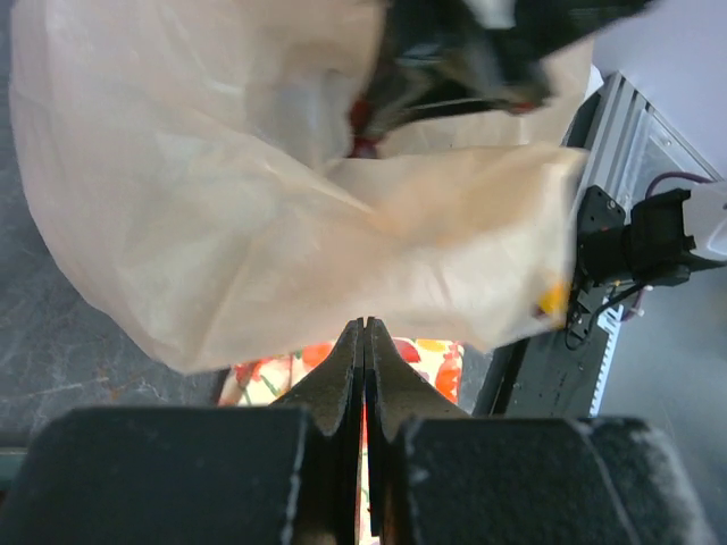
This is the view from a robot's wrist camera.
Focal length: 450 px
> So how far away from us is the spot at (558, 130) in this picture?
approximately 26.0 centimeters
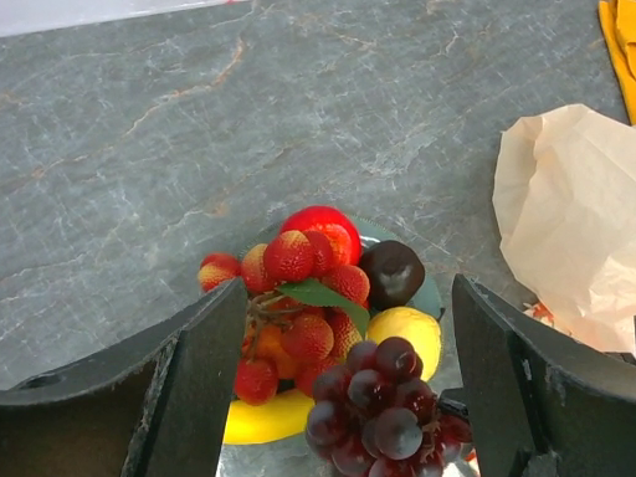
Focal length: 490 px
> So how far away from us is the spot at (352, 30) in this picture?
approximately 60.8 centimeters
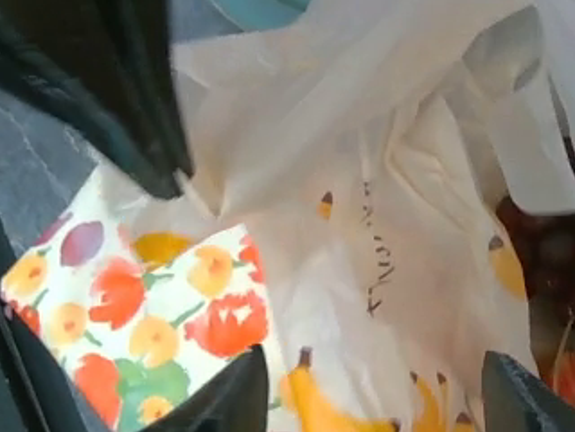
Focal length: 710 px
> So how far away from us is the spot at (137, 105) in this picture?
approximately 15.6 centimeters
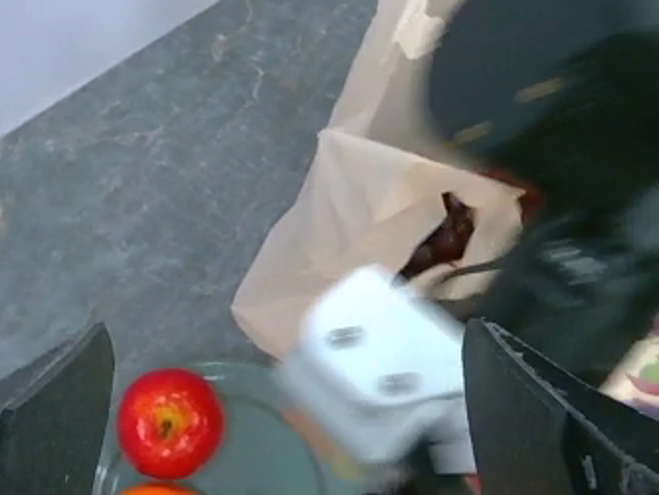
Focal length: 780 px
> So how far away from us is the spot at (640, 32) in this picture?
approximately 18.4 centimeters
